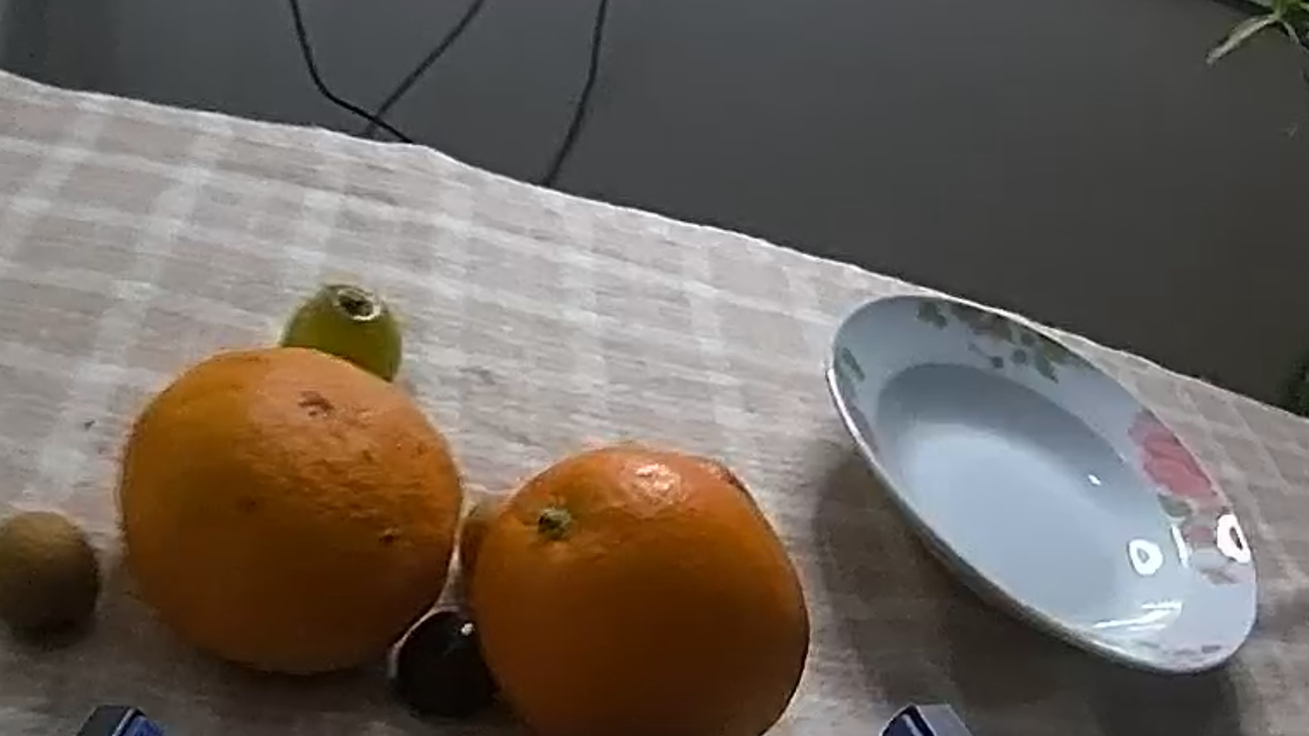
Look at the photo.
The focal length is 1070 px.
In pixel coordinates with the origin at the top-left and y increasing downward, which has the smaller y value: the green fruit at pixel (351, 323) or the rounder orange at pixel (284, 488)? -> the green fruit
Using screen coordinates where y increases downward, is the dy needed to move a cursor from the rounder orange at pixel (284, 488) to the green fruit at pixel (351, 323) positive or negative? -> negative
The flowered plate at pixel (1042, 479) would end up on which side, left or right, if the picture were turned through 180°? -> left
